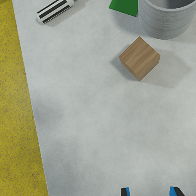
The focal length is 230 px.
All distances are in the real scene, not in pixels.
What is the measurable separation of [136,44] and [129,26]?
0.06 metres

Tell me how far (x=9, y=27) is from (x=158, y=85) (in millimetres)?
1339

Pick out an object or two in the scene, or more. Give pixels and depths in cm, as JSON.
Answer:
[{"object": "cube", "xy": [139, 58], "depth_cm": 31.4}, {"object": "screwdriver", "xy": [53, 10], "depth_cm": 37.3}]

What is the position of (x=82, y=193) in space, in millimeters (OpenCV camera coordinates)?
(-23, 148, 350)

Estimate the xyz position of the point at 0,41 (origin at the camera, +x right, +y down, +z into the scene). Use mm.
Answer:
(-618, -362, 1434)

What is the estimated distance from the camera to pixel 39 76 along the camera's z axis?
1.264ft

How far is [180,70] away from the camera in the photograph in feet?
1.12

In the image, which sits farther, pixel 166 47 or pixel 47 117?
pixel 47 117

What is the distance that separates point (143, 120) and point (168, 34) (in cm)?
13.4

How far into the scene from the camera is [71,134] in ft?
1.19

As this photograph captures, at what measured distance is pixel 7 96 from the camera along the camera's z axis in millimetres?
1382

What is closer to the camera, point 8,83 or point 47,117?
point 47,117

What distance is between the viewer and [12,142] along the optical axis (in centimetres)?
134.3

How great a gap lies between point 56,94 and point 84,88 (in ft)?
0.16

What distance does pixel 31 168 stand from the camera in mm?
1302

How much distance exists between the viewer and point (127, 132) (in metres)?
0.35

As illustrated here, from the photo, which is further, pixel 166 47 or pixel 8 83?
pixel 8 83

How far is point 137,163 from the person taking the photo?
1.111 ft
